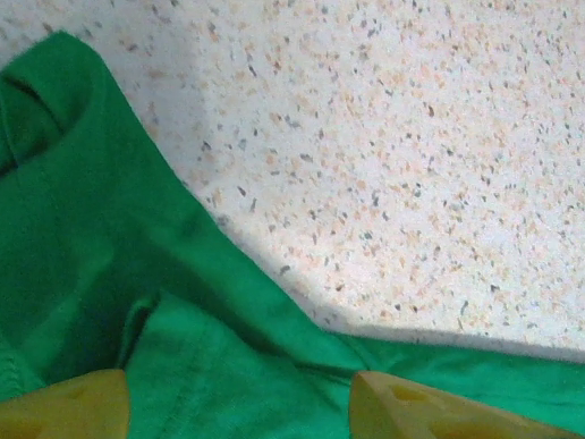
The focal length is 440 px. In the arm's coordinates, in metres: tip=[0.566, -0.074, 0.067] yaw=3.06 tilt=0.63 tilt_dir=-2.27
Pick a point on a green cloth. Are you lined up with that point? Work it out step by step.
Green cloth: at (43, 253)
Spot straight below the gripper: (198, 363)
Gap right in the picture ≈ -0.038 m
Gap up in the picture ≈ 0.029 m
Picture right, in the arm's axes = (cos(yaw), sin(yaw)) = (cos(3.06), sin(3.06)) = (-0.997, 0.082)
Picture up, in the arm's axes = (-sin(yaw), cos(yaw)) = (-0.082, -0.997)
Move = gap right × picture right + gap up × picture up = -0.038 × (-0.997, 0.082) + 0.029 × (-0.082, -0.997) = (0.036, -0.032) m
Goal = tip + move = (0.566, -0.074) + (0.036, -0.032) = (0.602, -0.106) m
Length of the move = √(0.036² + (-0.032)²) = 0.048 m
Lined up (within 0.02 m)? 0.048 ≥ 0.02, so no
